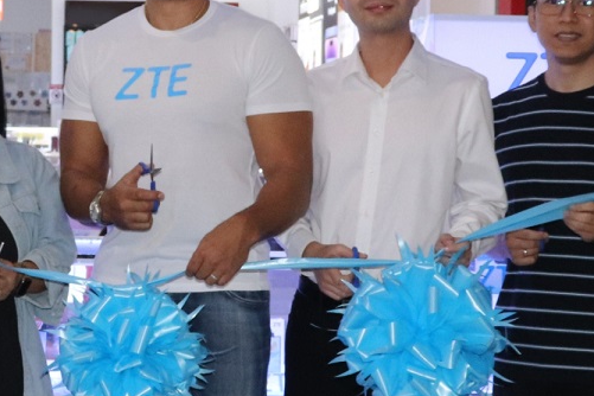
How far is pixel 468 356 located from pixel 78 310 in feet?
2.51

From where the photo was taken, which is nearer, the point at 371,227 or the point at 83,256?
the point at 371,227

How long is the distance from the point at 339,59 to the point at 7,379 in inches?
39.0

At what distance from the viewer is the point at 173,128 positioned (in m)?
2.45

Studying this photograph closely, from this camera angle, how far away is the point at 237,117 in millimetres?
2481

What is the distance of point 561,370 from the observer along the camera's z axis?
2.67 m

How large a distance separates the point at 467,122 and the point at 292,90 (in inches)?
15.3

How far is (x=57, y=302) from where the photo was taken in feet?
8.31

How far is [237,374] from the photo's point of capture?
246 centimetres

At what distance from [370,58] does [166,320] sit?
30.1 inches

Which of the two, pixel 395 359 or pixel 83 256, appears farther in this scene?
pixel 83 256

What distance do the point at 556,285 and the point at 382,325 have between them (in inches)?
21.5

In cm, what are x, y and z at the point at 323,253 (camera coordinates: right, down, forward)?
(5, 11, 250)

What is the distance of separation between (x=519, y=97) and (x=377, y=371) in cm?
82

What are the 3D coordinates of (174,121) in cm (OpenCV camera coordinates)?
(-25, -16, 244)

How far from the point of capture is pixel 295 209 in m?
2.44

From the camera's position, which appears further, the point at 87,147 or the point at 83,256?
the point at 83,256

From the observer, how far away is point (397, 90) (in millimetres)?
2611

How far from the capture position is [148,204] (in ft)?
7.52

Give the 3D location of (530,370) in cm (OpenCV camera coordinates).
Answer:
(50, 37, 268)

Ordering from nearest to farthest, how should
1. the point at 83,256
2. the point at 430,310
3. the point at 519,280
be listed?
the point at 430,310
the point at 519,280
the point at 83,256

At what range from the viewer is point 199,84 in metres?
2.45

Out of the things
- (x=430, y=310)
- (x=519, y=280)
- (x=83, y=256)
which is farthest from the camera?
(x=83, y=256)
